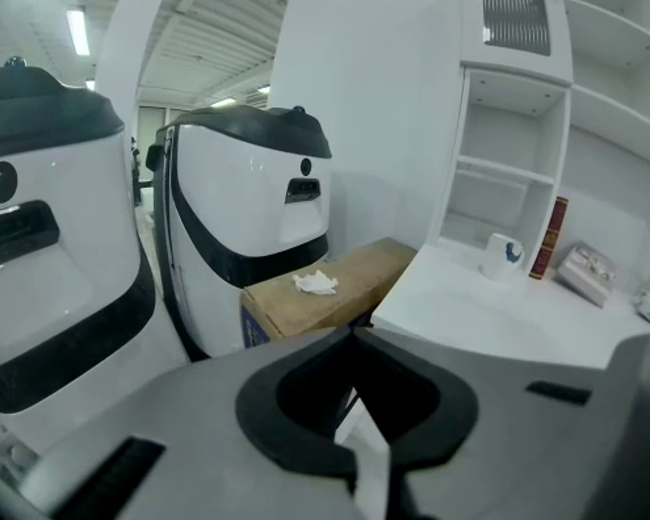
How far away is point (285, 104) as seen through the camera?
3.297 ft

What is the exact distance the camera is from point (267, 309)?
36.8 cm

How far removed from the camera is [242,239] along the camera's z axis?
51.8 cm

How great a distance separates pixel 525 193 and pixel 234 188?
91.8cm

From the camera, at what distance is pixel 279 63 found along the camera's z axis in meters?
0.943

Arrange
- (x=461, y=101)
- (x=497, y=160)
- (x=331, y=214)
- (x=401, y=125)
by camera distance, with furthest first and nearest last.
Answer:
(x=331, y=214), (x=401, y=125), (x=497, y=160), (x=461, y=101)

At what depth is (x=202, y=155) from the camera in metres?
0.435

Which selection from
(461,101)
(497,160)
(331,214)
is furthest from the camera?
(331,214)

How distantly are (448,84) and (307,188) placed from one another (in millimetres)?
670

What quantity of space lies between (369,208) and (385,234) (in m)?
0.142

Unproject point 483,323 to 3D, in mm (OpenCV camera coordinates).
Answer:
(241, 108, 250)

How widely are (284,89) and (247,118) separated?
0.906 meters

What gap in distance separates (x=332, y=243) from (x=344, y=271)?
566 mm

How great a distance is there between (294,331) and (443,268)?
0.337 m

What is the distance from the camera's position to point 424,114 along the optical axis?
57.7 cm

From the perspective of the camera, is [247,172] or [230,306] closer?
[247,172]

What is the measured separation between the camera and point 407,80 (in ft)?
1.837

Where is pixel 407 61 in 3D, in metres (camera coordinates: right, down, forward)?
(0.321, -0.810, 0.523)

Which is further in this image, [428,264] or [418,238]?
[418,238]

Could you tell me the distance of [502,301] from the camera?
296mm

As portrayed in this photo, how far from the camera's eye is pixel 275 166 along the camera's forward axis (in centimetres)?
49.3

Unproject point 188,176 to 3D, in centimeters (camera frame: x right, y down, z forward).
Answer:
(-38.9, -21.9, 47.6)

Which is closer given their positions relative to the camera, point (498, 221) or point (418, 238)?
point (498, 221)
